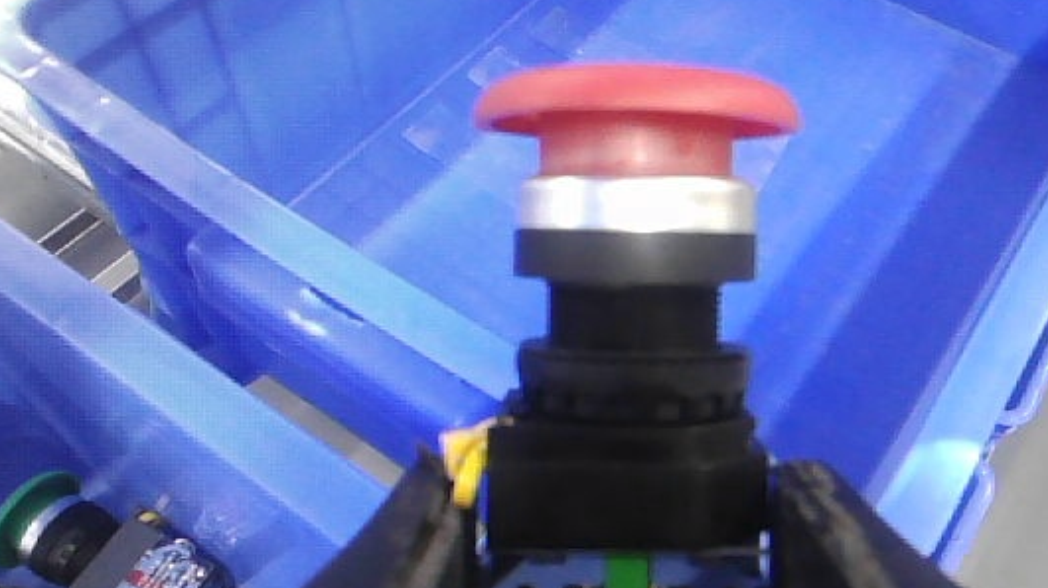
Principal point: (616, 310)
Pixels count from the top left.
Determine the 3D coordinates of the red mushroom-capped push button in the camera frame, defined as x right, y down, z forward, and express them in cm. (-0.1, -2.0, 10.6)
